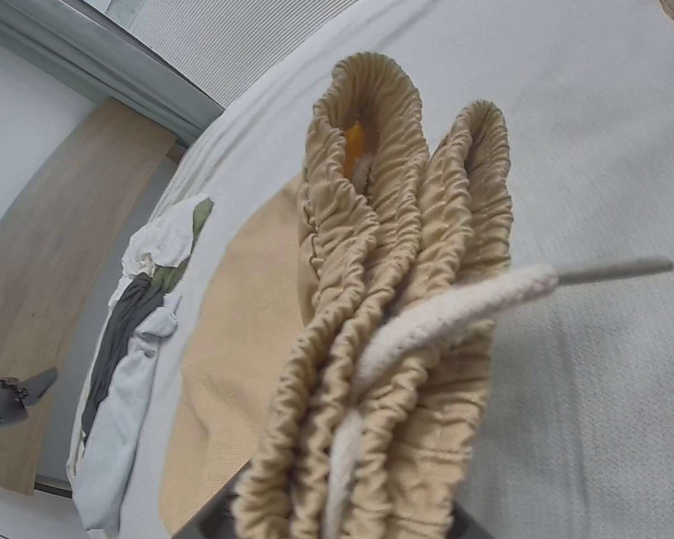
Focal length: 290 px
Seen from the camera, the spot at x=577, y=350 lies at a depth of 3.4 in.
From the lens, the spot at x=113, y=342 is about 15.9 in away.
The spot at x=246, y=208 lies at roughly 14.0 in from the camera.
